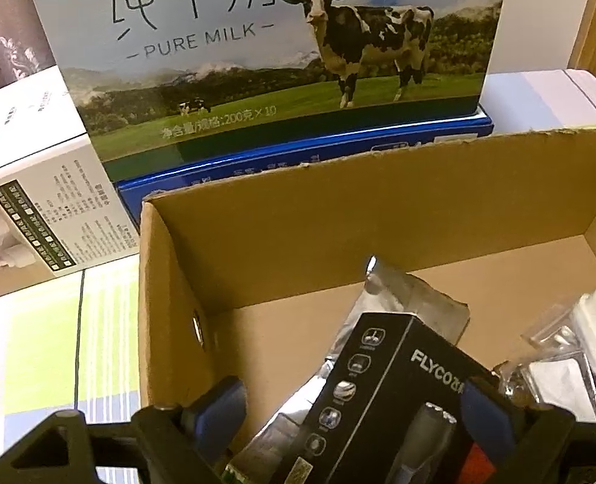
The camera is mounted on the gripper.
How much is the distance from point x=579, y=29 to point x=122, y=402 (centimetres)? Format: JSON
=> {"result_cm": 65.0}
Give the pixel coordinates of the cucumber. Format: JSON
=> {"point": null}
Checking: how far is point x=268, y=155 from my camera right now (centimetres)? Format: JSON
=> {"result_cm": 29.1}
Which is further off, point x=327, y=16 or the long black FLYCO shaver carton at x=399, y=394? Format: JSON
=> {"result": "point x=327, y=16"}
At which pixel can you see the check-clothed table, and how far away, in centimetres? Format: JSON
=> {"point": [42, 328], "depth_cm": 32.8}
